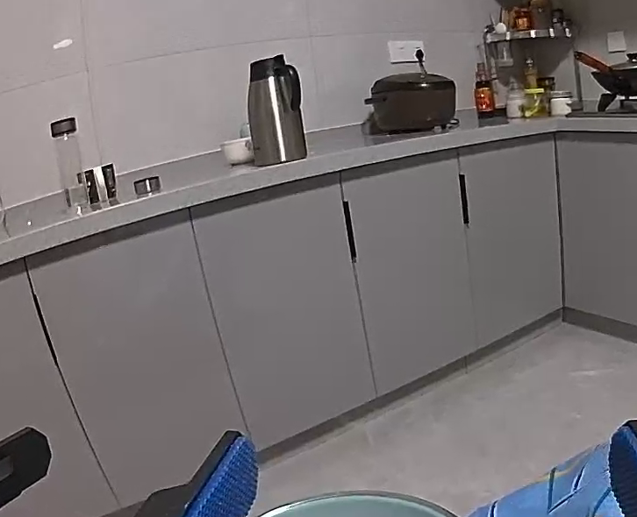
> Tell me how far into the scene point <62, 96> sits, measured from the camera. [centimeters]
151.3 centimeters.
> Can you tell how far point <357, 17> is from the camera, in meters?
1.927 meters.
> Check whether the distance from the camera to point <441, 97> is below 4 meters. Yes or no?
Yes.
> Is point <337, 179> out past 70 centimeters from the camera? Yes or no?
Yes.
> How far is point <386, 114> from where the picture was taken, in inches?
69.6 inches.
